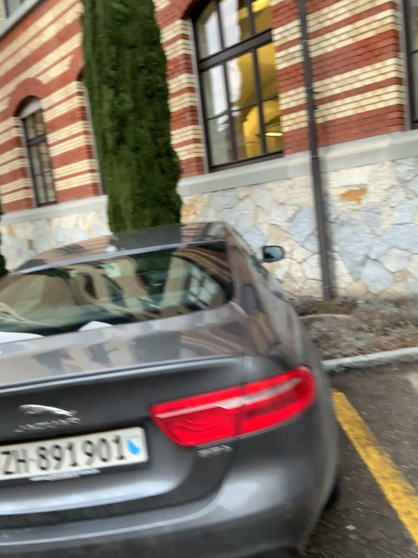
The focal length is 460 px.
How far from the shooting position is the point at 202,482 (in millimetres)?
1361

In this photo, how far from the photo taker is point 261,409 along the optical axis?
138 centimetres

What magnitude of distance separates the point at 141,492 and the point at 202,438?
240 millimetres

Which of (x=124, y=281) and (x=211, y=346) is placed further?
(x=124, y=281)

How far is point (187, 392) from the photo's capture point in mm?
1327

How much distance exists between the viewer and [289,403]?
143 cm

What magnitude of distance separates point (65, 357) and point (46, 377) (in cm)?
9

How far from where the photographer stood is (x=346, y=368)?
12.1 feet

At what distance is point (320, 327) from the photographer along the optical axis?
13.7 feet

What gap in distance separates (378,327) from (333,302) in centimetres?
63

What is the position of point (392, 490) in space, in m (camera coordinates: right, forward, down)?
(0.87, 2.19, 1.02)

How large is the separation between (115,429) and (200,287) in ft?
2.61

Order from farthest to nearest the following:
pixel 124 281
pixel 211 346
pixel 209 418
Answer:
pixel 124 281 > pixel 211 346 > pixel 209 418

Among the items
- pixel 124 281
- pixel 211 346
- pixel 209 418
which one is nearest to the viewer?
pixel 209 418

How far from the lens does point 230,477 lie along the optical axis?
1.36 metres

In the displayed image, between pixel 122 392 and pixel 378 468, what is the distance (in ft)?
5.47

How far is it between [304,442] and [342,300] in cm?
335

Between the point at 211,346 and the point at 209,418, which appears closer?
the point at 209,418

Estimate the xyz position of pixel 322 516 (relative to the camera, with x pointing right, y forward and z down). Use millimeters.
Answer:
(516, 2098, 1100)

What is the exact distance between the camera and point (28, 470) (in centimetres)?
141

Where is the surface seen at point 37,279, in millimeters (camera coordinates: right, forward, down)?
(-812, 2205, 29)

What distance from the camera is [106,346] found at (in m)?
1.45
